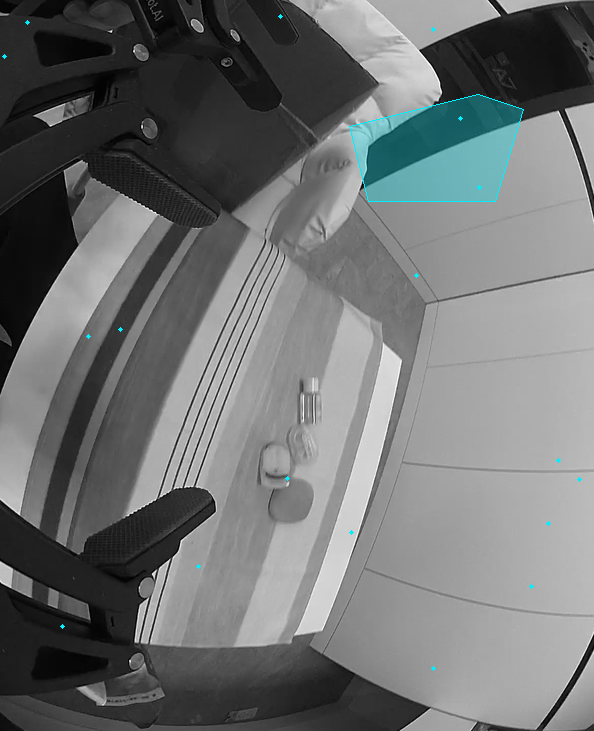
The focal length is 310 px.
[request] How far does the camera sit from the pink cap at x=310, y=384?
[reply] 16.2 inches
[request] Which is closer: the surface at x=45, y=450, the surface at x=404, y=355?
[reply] the surface at x=45, y=450
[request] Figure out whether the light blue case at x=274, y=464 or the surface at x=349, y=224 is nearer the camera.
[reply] the light blue case at x=274, y=464
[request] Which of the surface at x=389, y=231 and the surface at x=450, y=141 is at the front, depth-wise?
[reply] the surface at x=450, y=141
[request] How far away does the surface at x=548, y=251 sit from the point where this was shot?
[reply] 38.2 inches
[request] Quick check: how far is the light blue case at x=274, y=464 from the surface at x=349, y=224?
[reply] 46.8 inches
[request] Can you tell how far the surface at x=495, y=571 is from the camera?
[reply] 26.9 inches
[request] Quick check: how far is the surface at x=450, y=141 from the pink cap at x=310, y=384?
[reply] 42.1 inches
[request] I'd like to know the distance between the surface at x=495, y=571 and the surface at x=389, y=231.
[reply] 57.3 inches
